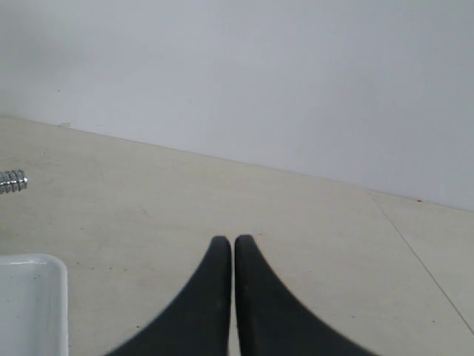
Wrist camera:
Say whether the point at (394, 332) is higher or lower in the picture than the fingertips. lower
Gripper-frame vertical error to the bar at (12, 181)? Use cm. down by 8.6
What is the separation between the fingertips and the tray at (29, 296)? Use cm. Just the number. 30.0
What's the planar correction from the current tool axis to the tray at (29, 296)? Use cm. left by 18.7, down by 15.8
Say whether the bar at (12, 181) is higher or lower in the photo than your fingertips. higher
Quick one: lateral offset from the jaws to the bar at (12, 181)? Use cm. left by 24.2
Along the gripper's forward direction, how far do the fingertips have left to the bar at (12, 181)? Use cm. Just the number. 27.2
